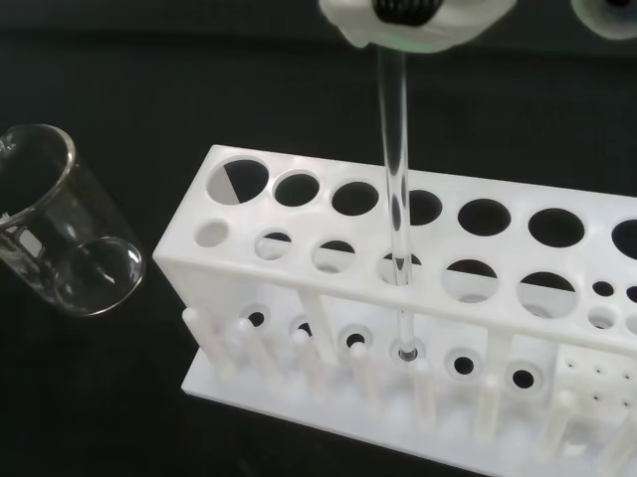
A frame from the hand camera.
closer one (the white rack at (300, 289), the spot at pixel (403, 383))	white rack at (300, 289)
